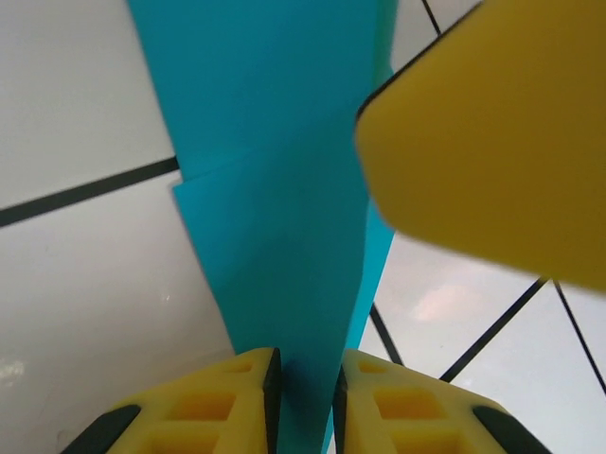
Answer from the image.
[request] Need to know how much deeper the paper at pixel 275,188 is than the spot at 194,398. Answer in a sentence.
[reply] It's 40 mm deeper.
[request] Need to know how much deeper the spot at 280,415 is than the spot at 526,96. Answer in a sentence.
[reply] It's 74 mm deeper.
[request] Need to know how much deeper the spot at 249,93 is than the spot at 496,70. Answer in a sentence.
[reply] It's 85 mm deeper.
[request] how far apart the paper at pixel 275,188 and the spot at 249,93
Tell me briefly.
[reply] Around 31 mm, point to point.
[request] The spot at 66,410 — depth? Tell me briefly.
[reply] Maybe 79 mm.
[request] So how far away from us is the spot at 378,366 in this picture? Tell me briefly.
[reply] 80 mm, roughly.
